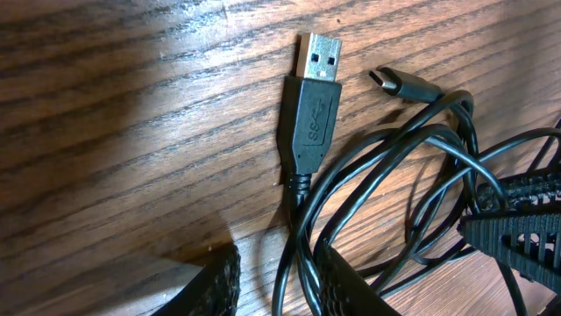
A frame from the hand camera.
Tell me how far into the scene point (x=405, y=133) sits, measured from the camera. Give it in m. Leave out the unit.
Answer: 0.106
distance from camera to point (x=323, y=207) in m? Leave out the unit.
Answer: 0.110
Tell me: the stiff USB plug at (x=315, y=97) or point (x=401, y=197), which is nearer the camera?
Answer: stiff USB plug at (x=315, y=97)
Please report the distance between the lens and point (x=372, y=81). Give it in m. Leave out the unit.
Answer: 0.102
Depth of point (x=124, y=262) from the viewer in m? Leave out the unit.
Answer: 0.078
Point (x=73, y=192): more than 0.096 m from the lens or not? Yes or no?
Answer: no
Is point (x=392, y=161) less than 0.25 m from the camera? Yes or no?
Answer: yes
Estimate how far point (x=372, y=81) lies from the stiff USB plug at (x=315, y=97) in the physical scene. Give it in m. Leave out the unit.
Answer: 0.032
